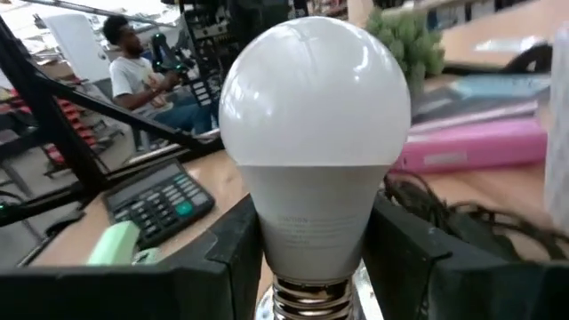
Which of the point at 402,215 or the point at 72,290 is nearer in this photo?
the point at 72,290

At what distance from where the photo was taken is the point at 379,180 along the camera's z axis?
0.261ft

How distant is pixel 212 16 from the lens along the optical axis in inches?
13.62

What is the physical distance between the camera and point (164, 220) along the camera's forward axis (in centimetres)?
34.3

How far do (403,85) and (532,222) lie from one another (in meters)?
0.197

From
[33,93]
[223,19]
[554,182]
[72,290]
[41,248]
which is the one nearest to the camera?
[72,290]

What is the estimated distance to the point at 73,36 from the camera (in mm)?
4067

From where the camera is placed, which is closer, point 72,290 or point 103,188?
point 72,290

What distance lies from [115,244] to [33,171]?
14.505 feet

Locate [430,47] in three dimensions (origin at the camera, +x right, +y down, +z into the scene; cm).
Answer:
(18.5, -13.9, 36.0)

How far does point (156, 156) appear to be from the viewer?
614mm

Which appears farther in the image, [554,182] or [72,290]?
[554,182]

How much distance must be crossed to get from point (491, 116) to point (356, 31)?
29.3 centimetres

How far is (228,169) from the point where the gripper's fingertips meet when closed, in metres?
0.381

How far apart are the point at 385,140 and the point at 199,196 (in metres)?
0.330

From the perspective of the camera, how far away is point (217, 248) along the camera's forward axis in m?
0.065

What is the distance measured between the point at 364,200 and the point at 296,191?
0.065 feet

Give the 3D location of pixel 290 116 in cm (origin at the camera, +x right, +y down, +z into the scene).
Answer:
(0.2, -1.0, 7.0)

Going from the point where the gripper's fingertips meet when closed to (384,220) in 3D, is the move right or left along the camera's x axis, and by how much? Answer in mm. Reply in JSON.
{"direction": "right", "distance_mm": 18}

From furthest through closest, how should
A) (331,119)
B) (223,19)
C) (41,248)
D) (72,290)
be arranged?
(41,248)
(223,19)
(331,119)
(72,290)

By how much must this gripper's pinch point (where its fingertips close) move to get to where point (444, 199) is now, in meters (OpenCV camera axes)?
(0.129, 0.017, 0.140)

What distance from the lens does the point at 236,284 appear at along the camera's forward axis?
6.7 cm

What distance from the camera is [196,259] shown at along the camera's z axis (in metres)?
0.060

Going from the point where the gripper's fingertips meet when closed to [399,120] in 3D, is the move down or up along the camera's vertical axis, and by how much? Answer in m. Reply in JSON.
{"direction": "up", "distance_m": 0.028}

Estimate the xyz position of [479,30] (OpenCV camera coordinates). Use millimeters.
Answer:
(579, -376, 846)

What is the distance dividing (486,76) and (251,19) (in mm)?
370

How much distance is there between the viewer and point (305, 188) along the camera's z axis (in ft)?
0.243
